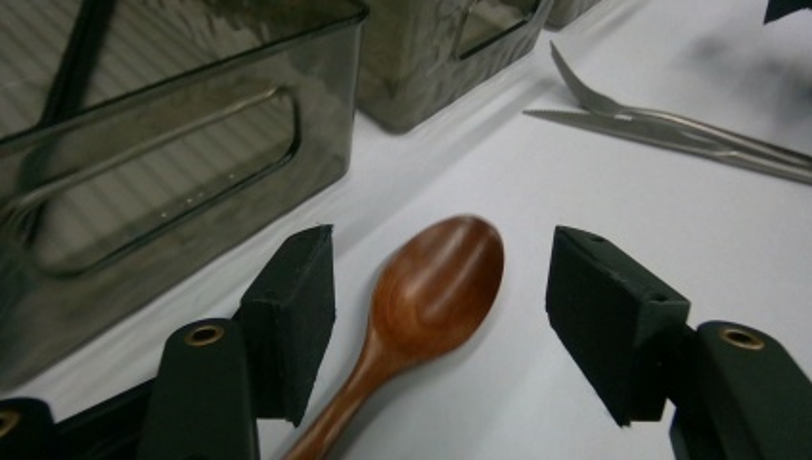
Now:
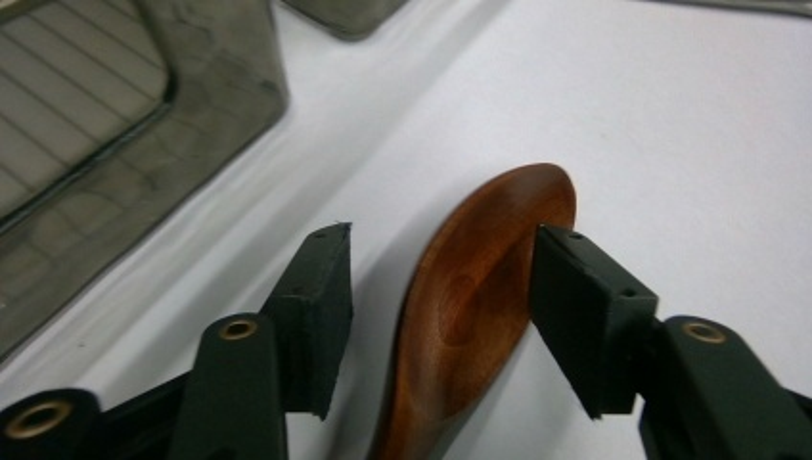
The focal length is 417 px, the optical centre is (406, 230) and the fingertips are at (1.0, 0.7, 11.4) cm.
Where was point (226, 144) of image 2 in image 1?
[305, 189]
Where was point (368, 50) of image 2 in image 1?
[405, 141]
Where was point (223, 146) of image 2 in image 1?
[303, 190]
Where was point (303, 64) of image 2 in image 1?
[360, 145]
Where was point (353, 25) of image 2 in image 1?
[397, 124]
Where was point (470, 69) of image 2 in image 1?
[473, 163]
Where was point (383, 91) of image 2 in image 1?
[413, 169]
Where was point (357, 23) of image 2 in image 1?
[400, 123]
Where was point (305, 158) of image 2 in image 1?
[354, 205]
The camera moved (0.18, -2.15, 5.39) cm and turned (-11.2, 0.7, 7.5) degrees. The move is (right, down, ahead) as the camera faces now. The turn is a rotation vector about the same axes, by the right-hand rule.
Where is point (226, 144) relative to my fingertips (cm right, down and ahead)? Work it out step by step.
Match in image 1: (305, 189)
Lens distortion: small
Without the rotation = (305, 189) rotated by (11.2, -0.7, -7.5) degrees = (286, 119)
Shift in x = 286 - 226 = 60 px
Pixels from centre = 286 - 406 = -120 px
Depth = (focal length * move right - pixels from centre * move ahead) / shift = (417 * 0.18 - (-120) * 5.39) / 60 = (75.06 - (-646.8)) / 60 = 721.86 / 60 = 12.0 cm
Right of the camera = (x - centre x) * depth / focal length = (226 - 406) * 12.0 / 417 = -5.2 cm
Down from the camera = (y - centre y) * depth / focal length = (144 - 230) * 12.0 / 417 = -2.5 cm
From the fingertips = (right, down, depth) - fingertips = (-5.2, -2.5, 12.0) - (1.0, 0.7, 11.4) = (-6.2, -3.2, 0.6) cm
Between the fingers? no
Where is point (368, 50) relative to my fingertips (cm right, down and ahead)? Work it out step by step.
Match in image 1: (405, 141)
Lens distortion: small
Without the rotation = (405, 141) rotated by (11.2, -0.7, -7.5) degrees = (382, 52)
Shift in x = 382 - 368 = 14 px
Pixels from centre = 382 - 406 = -24 px
Depth = (focal length * move right - pixels from centre * move ahead) / shift = (417 * 0.18 - (-24) * 5.39) / 14 = (75.06 - (-129.36)) / 14 = 204.42 / 14 = 14.6 cm
Right of the camera = (x - centre x) * depth / focal length = (368 - 406) * 14.6 / 417 = -1.3 cm
Down from the camera = (y - centre y) * depth / focal length = (50 - 230) * 14.6 / 417 = -6.3 cm
From the fingertips = (right, down, depth) - fingertips = (-1.3, -6.3, 14.6) - (1.0, 0.7, 11.4) = (-2.3, -7.0, 3.2) cm
Between the fingers? no
